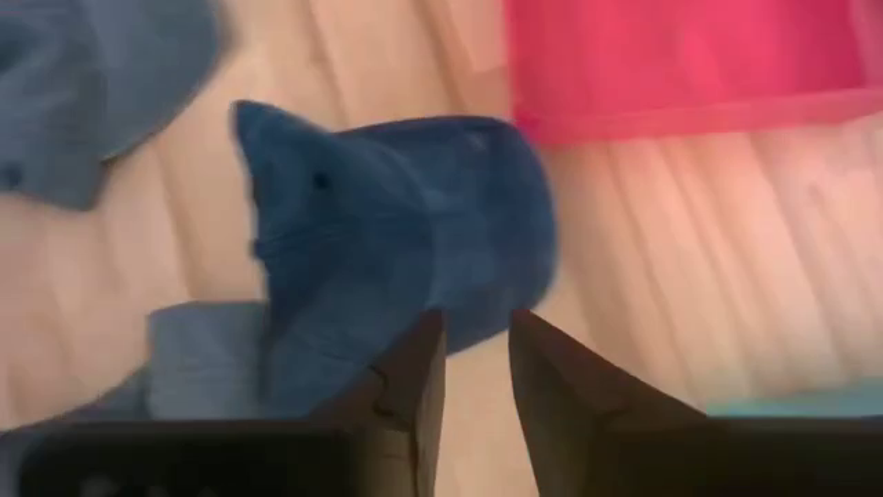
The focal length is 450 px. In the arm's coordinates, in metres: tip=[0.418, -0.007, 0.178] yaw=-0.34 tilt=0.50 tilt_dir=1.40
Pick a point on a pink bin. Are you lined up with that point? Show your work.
Pink bin: at (636, 68)
Spot straight below the gripper: (480, 318)
Error right in the image ≈ 0.108 m
Error up in the image ≈ 0.171 m
Image right, in the arm's axes = (cos(yaw), sin(yaw)) = (cos(-0.34), sin(-0.34)) = (0.943, -0.333)
Image up, in the arm's axes = (-sin(yaw), cos(yaw)) = (0.333, 0.943)
Move = error right × image right + error up × image up = 0.108 × (0.943, -0.333) + 0.171 × (0.333, 0.943) = (0.159, 0.125) m
New position = tip + move = (0.418, -0.007) + (0.159, 0.125) = (0.577, 0.118) m
Distance to move = √(0.159² + 0.125²) = 0.202 m
Lined up (within 0.02 m)? 0.202 ≥ 0.02, so no
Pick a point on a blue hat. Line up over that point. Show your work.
Blue hat: at (406, 218)
Spot straight below the gripper: (480, 318)
Error right in the image ≈ -0.043 m
Error up in the image ≈ 0.058 m
Image right, in the arm's axes = (cos(yaw), sin(yaw)) = (cos(-0.34), sin(-0.34)) = (0.943, -0.333)
Image up, in the arm's axes = (-sin(yaw), cos(yaw)) = (0.333, 0.943)
Move = error right × image right + error up × image up = -0.043 × (0.943, -0.333) + 0.058 × (0.333, 0.943) = (-0.021, 0.069) m
New position = tip + move = (0.418, -0.007) + (-0.021, 0.069) = (0.397, 0.062) m
Distance to move = √((-0.021)² + 0.069²) = 0.072 m
Lined up before moving (within 0.02 m)? 0.072 ≥ 0.02, so no
